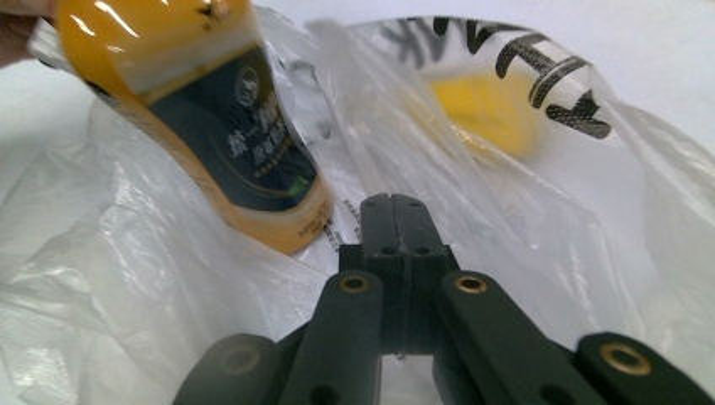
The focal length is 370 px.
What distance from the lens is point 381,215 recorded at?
9.5 cm

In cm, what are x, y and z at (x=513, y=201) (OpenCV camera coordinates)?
(8.0, 0.0, 18.7)

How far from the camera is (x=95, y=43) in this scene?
0.099 metres

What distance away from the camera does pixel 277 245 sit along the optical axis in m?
0.182

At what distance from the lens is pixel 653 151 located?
0.617 feet

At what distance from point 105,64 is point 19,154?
289mm

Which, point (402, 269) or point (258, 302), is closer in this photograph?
point (402, 269)

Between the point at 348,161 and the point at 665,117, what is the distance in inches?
6.96

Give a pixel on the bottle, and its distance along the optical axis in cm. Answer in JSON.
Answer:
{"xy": [228, 127], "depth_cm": 12.8}

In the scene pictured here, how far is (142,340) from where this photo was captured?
178 mm

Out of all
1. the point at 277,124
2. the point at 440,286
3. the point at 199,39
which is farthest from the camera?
the point at 277,124

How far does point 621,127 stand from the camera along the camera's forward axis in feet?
0.649

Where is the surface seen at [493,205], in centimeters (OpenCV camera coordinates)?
(7.0, 0.2, 18.7)

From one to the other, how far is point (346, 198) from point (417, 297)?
0.414ft

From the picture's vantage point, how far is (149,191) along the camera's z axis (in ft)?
0.753

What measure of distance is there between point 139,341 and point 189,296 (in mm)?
31

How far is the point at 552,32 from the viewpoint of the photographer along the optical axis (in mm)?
257
